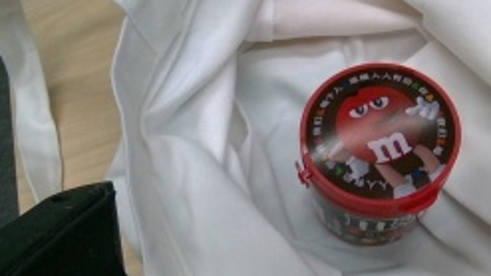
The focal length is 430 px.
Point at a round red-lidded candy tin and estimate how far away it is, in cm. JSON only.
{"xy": [380, 128], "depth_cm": 17.1}
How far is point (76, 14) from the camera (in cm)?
32.5
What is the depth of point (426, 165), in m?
0.17
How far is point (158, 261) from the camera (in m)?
0.18
